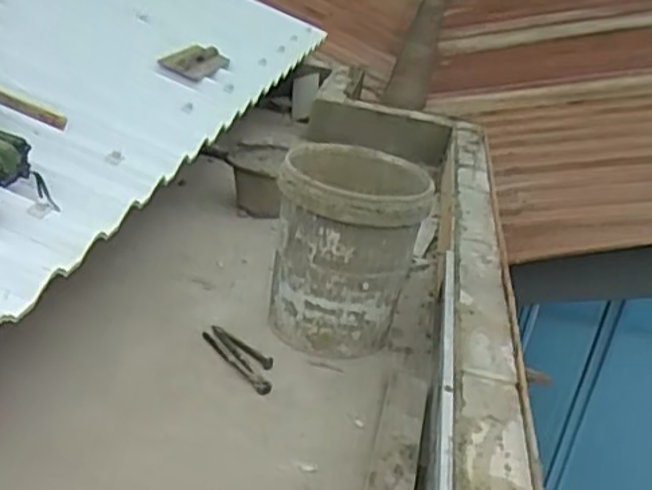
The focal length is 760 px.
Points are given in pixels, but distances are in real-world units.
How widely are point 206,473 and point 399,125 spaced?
156.1cm

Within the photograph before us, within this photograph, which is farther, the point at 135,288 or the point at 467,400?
the point at 135,288

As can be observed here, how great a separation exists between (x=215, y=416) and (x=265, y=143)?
0.928 m

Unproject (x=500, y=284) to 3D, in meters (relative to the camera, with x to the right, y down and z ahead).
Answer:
(0.366, 0.083, 1.582)

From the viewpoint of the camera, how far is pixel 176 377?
1440mm

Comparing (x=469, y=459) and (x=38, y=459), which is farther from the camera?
(x=38, y=459)

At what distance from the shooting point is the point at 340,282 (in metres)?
1.446

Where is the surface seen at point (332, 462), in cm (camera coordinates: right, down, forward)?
(1.1, 35.4, 123.7)

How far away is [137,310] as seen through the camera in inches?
65.05

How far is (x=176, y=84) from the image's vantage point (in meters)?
2.099

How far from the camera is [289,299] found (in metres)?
1.497

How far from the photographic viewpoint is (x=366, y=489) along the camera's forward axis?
1.162m

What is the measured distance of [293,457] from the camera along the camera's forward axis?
1.253 metres

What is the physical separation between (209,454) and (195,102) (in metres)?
1.050

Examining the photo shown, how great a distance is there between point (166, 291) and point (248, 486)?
64.8 centimetres

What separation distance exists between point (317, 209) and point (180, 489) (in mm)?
525

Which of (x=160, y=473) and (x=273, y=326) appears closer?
(x=160, y=473)

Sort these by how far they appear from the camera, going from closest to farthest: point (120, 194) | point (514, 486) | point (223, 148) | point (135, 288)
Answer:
1. point (514, 486)
2. point (120, 194)
3. point (135, 288)
4. point (223, 148)

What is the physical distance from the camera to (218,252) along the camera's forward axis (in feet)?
5.930

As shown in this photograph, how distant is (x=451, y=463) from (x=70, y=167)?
3.093 feet

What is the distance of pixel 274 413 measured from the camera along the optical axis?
1.341m

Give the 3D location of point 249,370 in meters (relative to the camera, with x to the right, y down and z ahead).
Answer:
(-0.145, 0.238, 1.438)

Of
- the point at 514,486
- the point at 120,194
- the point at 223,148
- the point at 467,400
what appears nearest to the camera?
the point at 514,486
